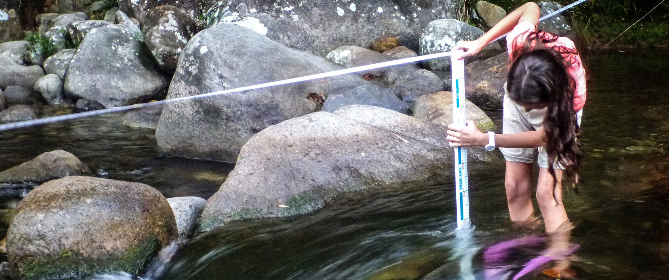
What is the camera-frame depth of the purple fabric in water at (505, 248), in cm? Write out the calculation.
Edges: (482, 260), (546, 237)
Real span across the view ≈ 35.9 cm
Apparent span = √((546 - 482)² + (260 - 237)²) = 68 px
Focal length ≈ 530 px
Depth = focal length × real span / apparent span = 530 × 35.9 / 68 = 279.8 cm
